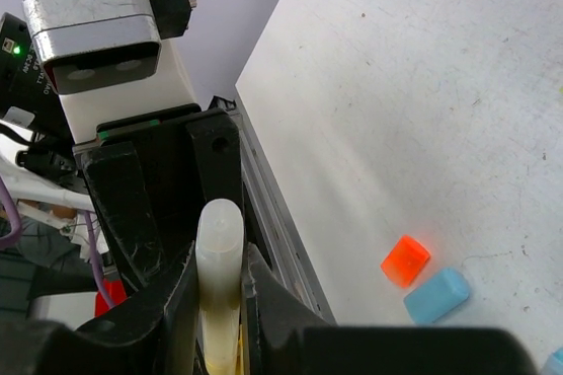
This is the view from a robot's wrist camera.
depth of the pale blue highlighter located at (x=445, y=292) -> Roughly 24.9 centimeters
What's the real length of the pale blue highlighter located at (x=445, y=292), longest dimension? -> Roughly 4.2 centimeters
